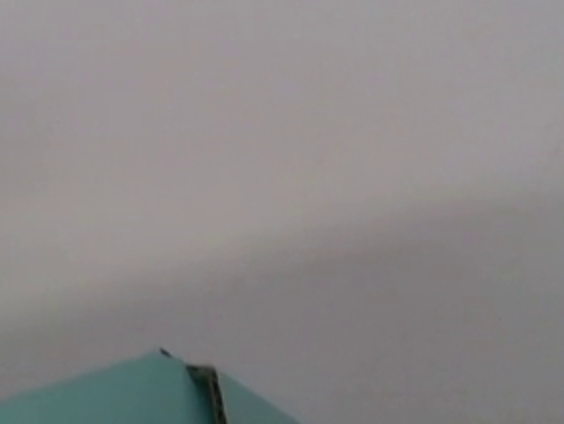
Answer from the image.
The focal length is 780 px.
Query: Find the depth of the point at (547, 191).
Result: The point at (547, 191) is at a depth of 21.7 centimeters.
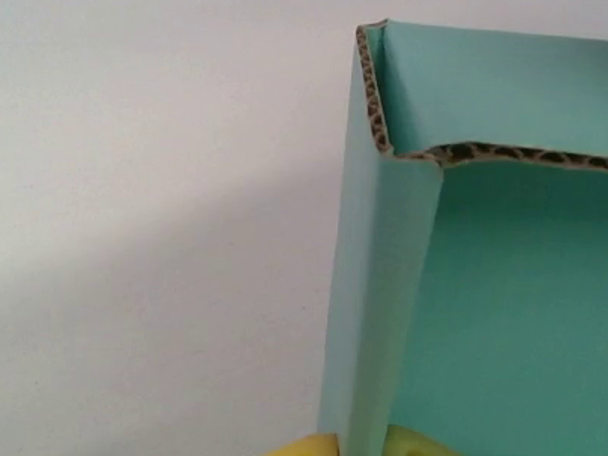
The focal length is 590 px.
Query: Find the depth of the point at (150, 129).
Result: The point at (150, 129) is at a depth of 21.9 centimeters.
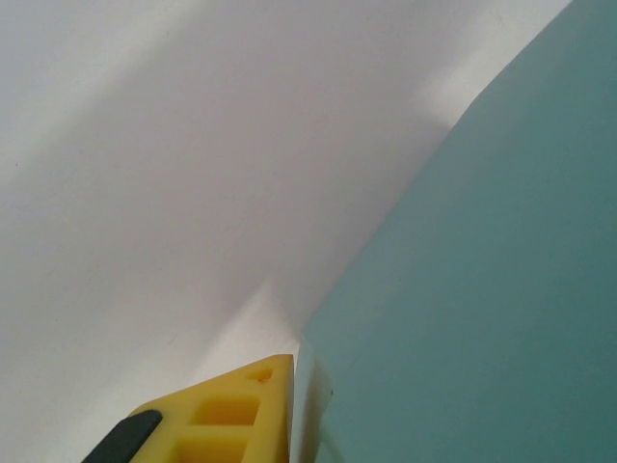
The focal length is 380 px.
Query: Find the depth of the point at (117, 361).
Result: The point at (117, 361) is at a depth of 18.1 centimeters.
